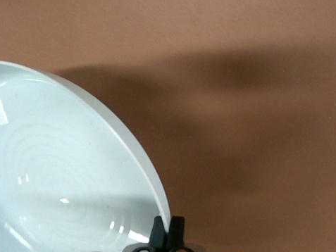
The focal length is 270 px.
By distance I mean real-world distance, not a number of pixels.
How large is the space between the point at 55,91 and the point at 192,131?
107 mm

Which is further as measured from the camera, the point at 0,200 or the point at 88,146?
the point at 0,200

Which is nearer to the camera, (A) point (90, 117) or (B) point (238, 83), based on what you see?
(A) point (90, 117)

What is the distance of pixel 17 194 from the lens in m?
0.207

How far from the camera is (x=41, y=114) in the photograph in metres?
0.174

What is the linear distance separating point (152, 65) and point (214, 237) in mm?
170

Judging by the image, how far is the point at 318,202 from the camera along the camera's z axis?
22.2 centimetres

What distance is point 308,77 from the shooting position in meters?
0.190

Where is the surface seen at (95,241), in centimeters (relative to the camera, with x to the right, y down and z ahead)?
(-5.1, 8.2, 19.4)

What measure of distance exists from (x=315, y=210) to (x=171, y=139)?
14.0cm

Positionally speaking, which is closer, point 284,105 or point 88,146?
point 88,146

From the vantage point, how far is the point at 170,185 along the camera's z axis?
246mm

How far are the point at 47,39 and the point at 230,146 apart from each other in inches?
6.66

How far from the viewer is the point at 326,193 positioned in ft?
0.714

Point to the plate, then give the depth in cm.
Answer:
[54,176], 19.0 cm

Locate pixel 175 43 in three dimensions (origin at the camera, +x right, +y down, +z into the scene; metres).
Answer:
(0.006, -0.061, 0.202)

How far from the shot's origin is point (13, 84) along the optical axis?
17.3cm

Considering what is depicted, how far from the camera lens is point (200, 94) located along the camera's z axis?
0.695ft
